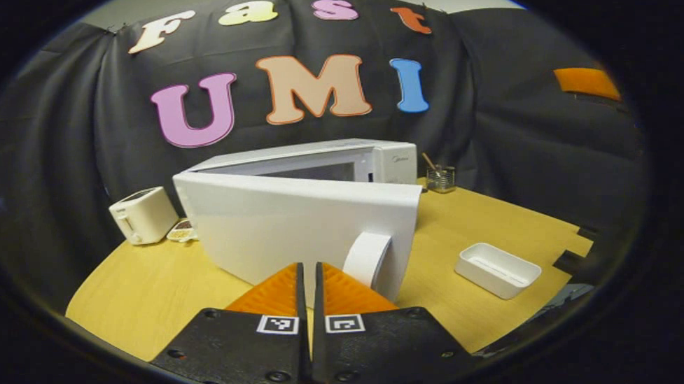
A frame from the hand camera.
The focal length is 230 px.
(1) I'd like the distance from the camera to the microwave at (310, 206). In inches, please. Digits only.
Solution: 6.6
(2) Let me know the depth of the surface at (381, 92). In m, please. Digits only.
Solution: 0.713
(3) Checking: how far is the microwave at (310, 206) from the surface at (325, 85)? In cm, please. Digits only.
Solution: 61.5
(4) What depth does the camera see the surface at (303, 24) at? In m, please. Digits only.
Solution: 0.551
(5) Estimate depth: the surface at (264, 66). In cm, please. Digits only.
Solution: 55.9
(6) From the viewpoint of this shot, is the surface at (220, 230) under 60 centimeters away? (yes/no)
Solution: yes
